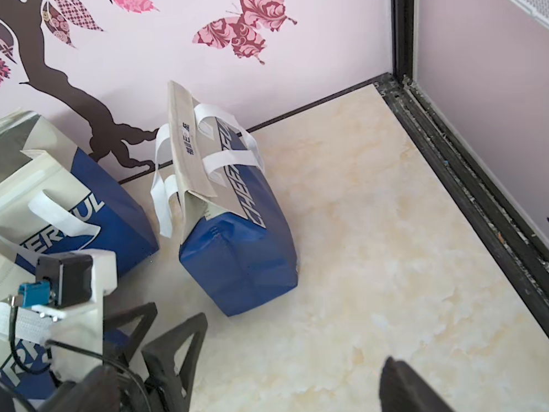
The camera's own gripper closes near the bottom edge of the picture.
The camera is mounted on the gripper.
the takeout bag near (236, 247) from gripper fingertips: 14.1 inches.
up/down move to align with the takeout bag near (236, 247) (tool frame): 7.4 inches down.
